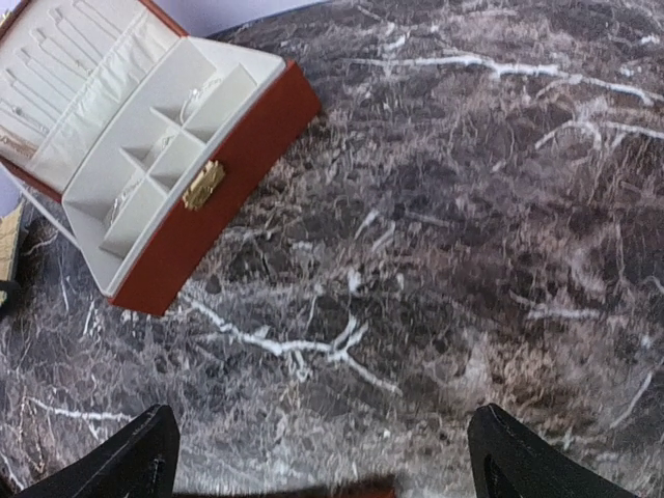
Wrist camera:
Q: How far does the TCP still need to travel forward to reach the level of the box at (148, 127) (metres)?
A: Roughly 0.304 metres.
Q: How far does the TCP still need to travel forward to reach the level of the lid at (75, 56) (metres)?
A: Roughly 0.265 metres.
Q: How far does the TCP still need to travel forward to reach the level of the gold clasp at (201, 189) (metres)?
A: Roughly 0.173 metres.
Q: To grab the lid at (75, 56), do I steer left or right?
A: Left, I think.
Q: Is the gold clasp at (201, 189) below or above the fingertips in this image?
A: In the image, the gold clasp at (201, 189) is above the fingertips.
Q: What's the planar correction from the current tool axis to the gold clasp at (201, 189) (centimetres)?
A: Move the gripper 8.7 centimetres left and 2.2 centimetres up.
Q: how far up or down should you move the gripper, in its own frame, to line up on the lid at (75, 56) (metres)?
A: For the arm to point straight at the lid at (75, 56), its up/down shift in the gripper's frame is 0.152 metres up.
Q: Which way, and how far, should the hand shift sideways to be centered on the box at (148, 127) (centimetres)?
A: That's 19.1 centimetres left.
